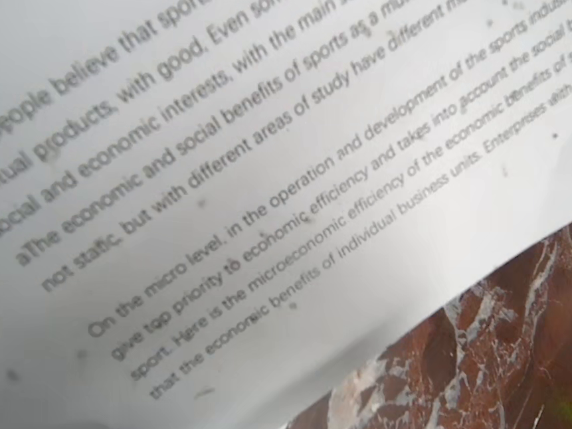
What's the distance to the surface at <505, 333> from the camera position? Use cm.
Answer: 17.0 cm
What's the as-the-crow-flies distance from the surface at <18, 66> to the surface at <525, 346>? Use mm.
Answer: 189 mm
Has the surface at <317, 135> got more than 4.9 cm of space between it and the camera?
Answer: yes
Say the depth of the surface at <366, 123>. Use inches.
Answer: 4.3 in
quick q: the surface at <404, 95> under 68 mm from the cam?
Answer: no
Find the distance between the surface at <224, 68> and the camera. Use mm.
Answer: 98 mm
